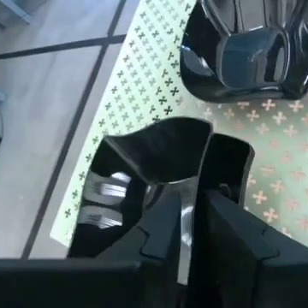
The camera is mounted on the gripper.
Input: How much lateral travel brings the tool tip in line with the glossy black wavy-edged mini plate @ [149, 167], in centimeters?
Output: left: 2.0 centimeters
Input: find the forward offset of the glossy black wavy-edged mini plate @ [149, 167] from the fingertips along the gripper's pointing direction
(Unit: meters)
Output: 0.040 meters
